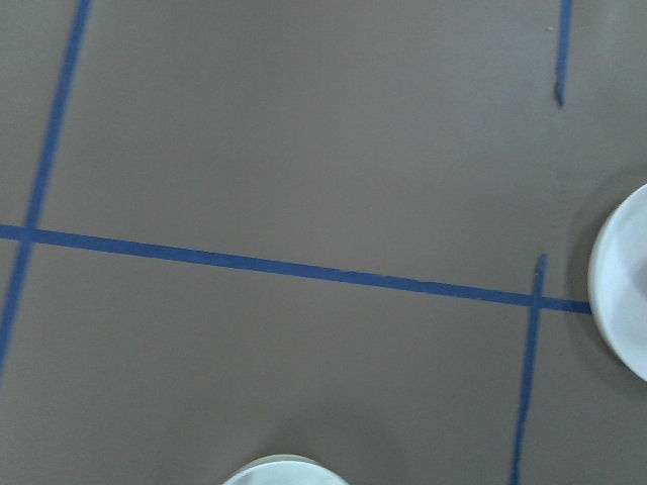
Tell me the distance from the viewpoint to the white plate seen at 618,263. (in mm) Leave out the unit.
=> 392
